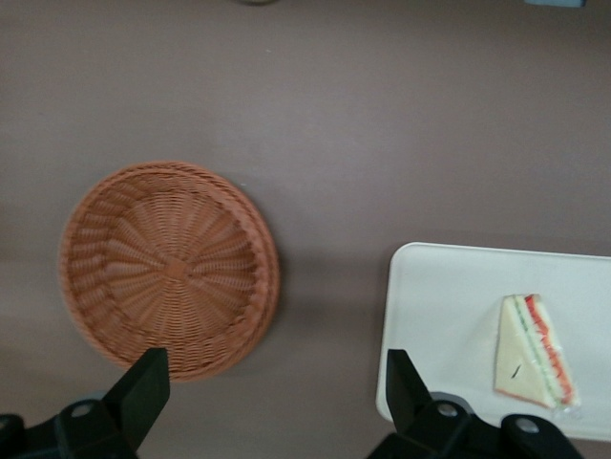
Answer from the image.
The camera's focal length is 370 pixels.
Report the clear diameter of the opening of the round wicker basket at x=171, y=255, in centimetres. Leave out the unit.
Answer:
27.4
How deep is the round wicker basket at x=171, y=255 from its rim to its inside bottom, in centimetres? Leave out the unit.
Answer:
4.6
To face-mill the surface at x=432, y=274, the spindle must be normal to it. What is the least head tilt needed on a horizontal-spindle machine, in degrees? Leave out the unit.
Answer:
89
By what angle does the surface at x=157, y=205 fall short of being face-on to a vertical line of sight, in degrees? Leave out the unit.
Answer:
3
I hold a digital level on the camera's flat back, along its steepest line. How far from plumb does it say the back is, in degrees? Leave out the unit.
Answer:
84
